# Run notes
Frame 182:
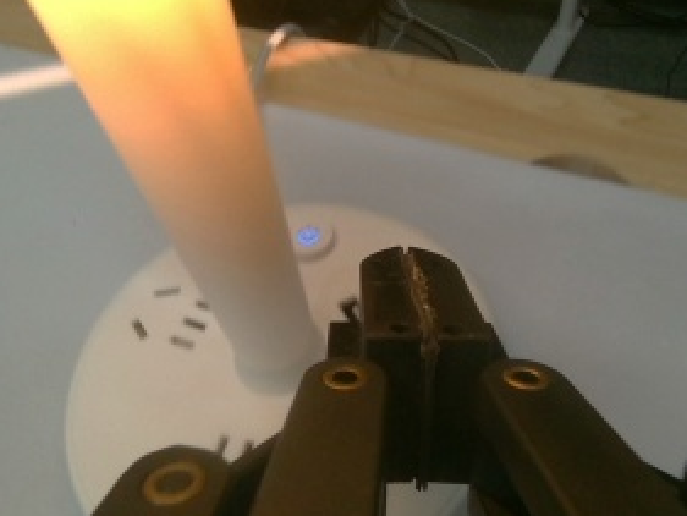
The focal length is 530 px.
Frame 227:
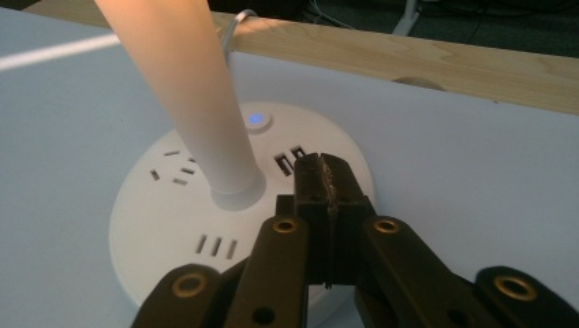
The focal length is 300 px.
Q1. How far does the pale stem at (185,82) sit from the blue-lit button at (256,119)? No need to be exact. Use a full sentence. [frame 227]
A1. The distance of the blue-lit button at (256,119) from the pale stem at (185,82) is about 78 mm.

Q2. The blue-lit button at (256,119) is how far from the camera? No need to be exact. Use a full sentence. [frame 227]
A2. The range from the camera to the blue-lit button at (256,119) is 152 mm.

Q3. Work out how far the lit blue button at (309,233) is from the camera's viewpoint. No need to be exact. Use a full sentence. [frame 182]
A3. The camera's distance to the lit blue button at (309,233) comes out to 164 mm.

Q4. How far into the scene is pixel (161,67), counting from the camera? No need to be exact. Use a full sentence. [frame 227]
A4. The camera sees pixel (161,67) at a depth of 71 mm.

